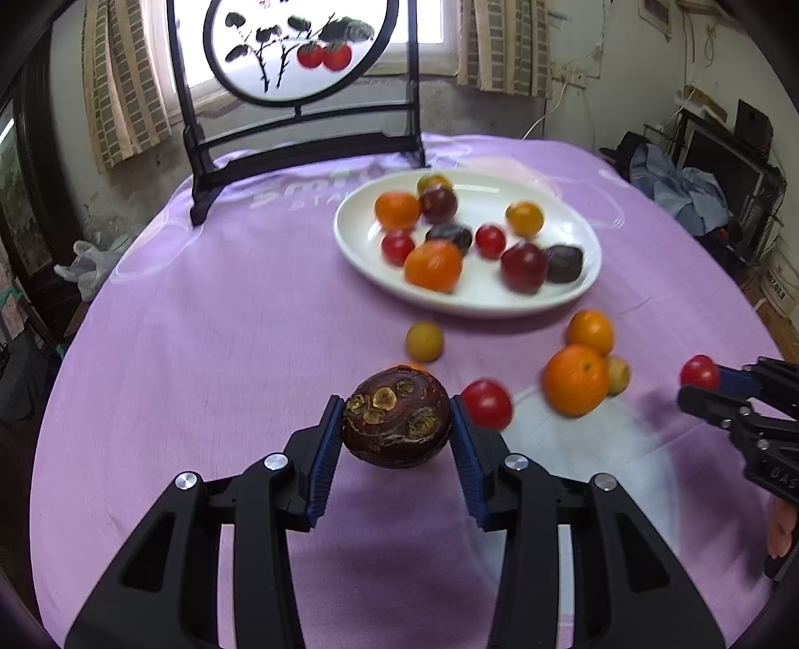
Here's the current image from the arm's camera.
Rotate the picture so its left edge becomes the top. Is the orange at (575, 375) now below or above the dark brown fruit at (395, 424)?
below

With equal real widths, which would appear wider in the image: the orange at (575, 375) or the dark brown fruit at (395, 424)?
the dark brown fruit

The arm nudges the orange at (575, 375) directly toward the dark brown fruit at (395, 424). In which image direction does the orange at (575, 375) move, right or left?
left

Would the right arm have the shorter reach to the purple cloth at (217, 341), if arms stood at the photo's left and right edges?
no

